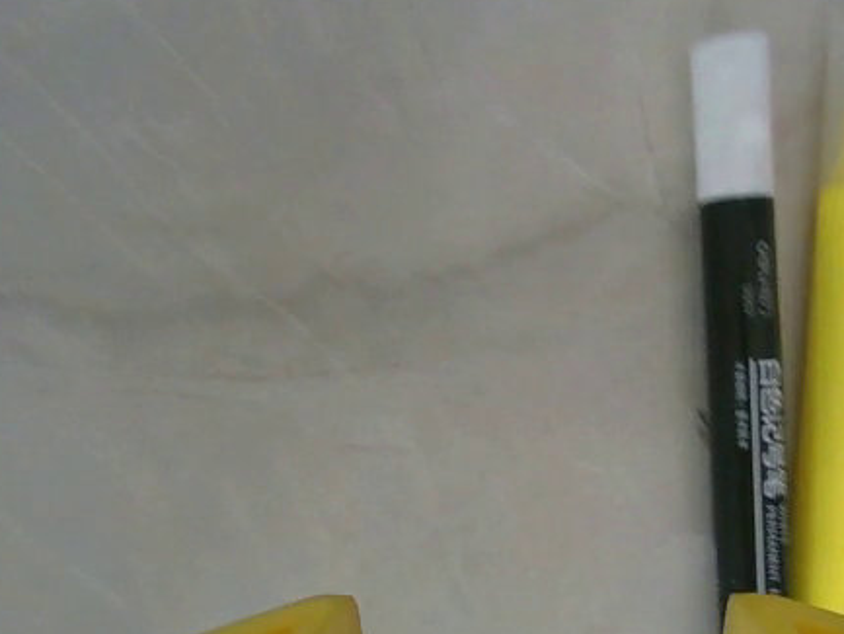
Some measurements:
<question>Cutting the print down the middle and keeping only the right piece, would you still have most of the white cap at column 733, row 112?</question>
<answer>Yes.</answer>
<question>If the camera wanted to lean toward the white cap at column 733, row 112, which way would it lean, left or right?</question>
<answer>Right.</answer>
